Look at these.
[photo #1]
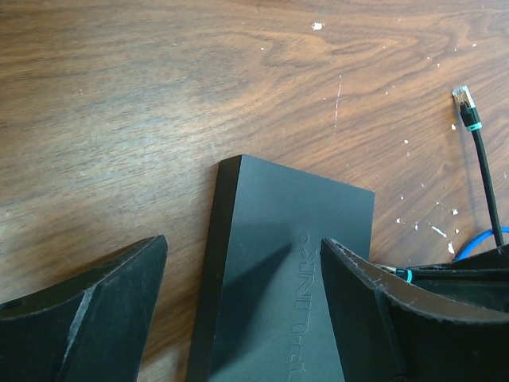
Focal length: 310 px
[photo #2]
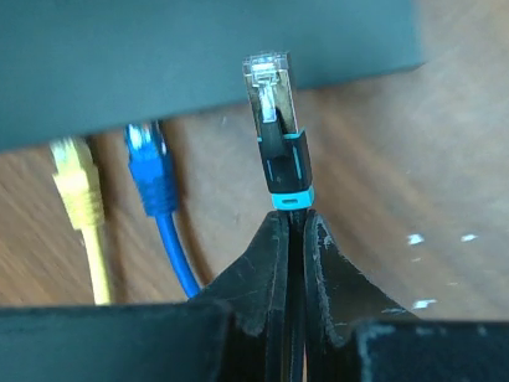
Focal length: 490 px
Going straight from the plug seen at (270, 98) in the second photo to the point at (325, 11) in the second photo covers 4.5 centimetres.
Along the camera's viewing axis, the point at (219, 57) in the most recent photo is 15.8 centimetres out.
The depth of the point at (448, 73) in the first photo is 30.2 centimetres.
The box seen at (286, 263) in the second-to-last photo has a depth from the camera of 16.0 centimetres.
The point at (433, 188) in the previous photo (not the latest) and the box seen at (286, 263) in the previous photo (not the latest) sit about 19.2 centimetres from each other.
